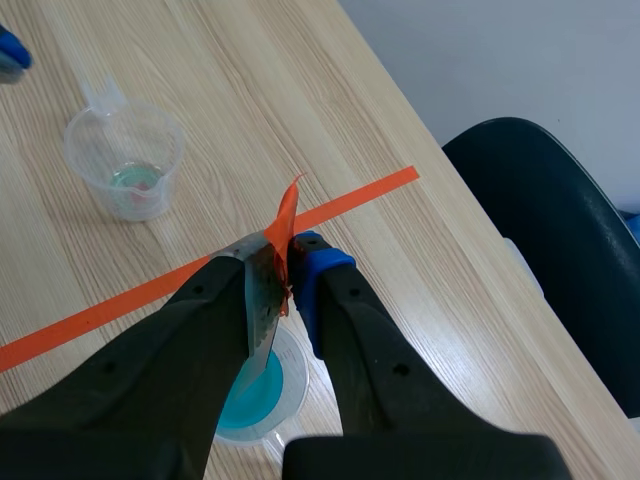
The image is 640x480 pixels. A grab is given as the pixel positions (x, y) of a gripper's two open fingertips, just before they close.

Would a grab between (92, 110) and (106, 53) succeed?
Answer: No

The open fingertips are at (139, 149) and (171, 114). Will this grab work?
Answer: Yes

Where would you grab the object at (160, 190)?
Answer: [[132, 157], [156, 104]]

